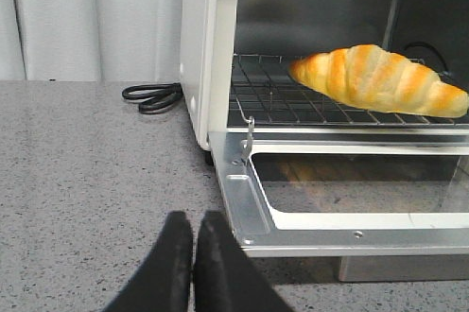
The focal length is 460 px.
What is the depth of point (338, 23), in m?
0.61
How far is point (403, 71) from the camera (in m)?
0.41
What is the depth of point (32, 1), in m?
0.62
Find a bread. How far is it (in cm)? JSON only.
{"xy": [364, 77], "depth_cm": 40.7}
